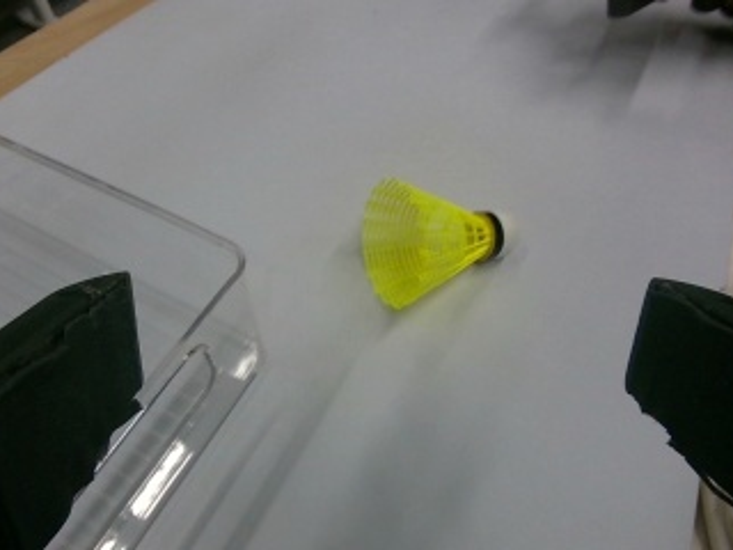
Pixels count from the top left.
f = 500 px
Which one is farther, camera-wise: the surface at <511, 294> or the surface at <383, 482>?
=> surface at <511, 294>
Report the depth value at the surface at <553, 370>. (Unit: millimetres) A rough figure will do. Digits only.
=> 248
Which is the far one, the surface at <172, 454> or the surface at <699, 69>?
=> surface at <699, 69>
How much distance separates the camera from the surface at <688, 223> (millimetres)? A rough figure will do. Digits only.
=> 309
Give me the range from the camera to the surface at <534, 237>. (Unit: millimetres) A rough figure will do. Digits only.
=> 300
